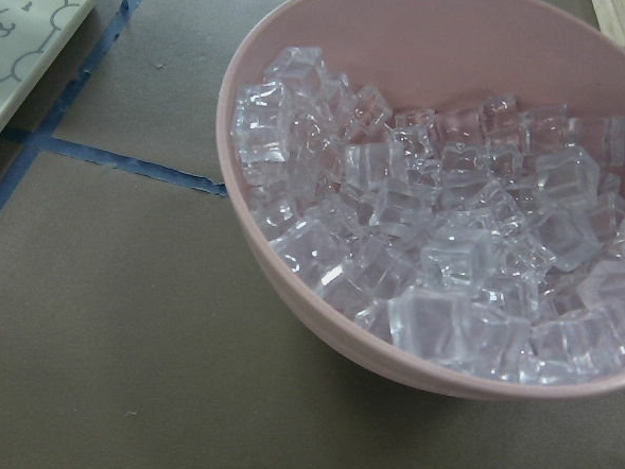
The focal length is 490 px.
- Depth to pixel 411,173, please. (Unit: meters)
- 0.238 m.
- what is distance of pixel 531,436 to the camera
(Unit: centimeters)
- 23.3 cm.
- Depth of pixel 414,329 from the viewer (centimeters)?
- 15.9 cm.
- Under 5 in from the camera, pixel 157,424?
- No.
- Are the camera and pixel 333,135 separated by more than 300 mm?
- No.
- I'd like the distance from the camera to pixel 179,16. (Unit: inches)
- 13.7 in.
